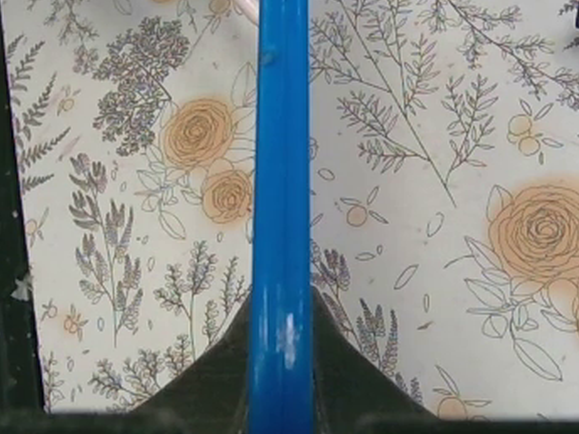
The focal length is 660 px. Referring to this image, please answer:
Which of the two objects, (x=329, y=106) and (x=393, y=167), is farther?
(x=329, y=106)

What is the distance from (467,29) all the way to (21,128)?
0.250m

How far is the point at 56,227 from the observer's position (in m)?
0.342

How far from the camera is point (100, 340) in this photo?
0.308 m

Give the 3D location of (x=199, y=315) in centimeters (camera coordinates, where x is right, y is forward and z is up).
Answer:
(-4.0, 29.4, -4.4)

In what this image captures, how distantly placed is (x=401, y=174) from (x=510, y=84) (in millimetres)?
59

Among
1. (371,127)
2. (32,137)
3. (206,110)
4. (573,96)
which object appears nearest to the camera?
(573,96)

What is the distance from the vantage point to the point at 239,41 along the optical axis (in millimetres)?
341

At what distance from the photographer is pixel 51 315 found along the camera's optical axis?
32.4cm

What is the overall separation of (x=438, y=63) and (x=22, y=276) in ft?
0.759

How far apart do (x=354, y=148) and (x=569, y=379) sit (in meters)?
0.129

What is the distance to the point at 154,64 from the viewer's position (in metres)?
0.358

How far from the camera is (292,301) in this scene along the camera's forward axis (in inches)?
3.42

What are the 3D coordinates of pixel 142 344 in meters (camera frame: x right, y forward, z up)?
(-0.067, 0.299, -0.057)

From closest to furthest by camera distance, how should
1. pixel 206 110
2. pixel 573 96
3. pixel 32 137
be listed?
pixel 573 96 → pixel 206 110 → pixel 32 137

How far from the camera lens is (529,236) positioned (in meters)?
0.254

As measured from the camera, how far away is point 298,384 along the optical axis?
8.3 centimetres

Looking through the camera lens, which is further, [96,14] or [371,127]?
[96,14]

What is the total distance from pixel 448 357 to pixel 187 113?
0.582ft

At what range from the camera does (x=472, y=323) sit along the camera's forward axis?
9.84 inches

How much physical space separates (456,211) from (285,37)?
18.3 centimetres

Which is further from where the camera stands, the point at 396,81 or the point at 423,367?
the point at 396,81

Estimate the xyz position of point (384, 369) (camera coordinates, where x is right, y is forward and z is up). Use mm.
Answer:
(37, 256, -59)
